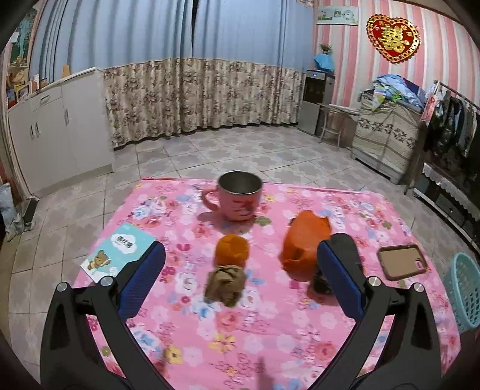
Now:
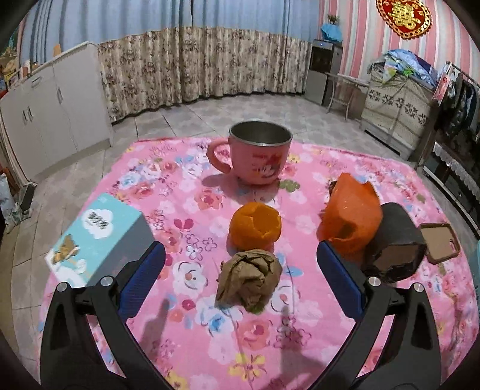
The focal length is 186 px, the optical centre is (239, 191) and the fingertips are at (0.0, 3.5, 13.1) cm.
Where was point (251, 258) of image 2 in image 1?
[226, 268]
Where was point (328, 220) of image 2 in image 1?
[285, 247]
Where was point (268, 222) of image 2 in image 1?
[239, 247]
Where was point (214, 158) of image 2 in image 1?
[206, 200]
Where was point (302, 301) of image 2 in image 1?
[264, 301]
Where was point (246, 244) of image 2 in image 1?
[224, 261]
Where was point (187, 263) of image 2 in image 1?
[185, 273]
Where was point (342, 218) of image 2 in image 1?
[294, 245]
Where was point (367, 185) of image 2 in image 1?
[325, 219]
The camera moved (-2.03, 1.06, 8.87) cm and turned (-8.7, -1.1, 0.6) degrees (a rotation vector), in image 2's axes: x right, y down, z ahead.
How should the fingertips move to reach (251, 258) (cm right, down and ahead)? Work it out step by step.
Match in image 1: (226, 268)
Lens distortion: too large to triangulate
Depth: about 13.5 cm
Right of the camera: about 0.9 cm
Down from the camera: about 5.1 cm
From the fingertips = (right, down, depth) - fingertips = (0.9, 5.1, 13.5) - (0.0, 3.5, 13.1) = (0.9, 1.6, 0.4) cm
Between the fingers? maybe
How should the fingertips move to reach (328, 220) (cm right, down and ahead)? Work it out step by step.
Match in image 1: (285, 247)
Lens distortion: too large to triangulate
Depth: about 17.9 cm
Right of the camera: about 9.3 cm
Down from the camera: about 3.1 cm
From the fingertips = (right, down, depth) - fingertips = (9.3, 3.1, 17.9) - (0.0, 3.5, 13.1) = (9.3, -0.4, 4.8) cm
Between the fingers? no
